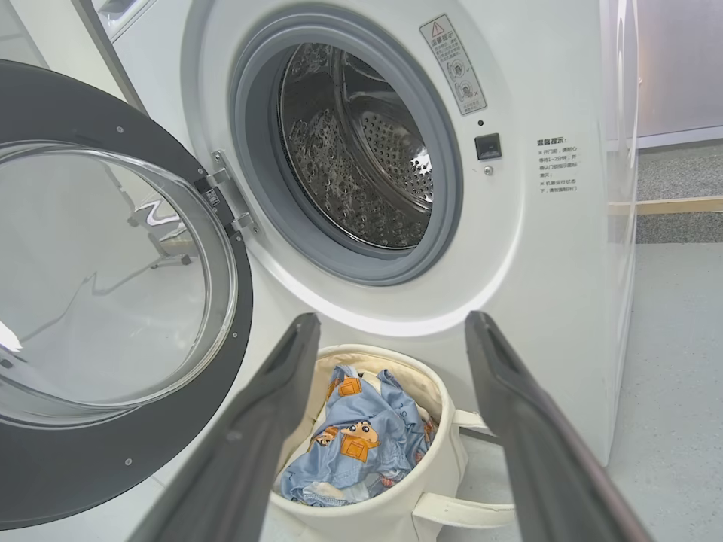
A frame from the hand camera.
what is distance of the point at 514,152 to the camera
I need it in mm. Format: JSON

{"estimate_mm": 315}

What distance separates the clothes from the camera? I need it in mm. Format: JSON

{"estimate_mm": 434}

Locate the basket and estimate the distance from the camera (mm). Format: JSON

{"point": [440, 452], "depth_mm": 389}

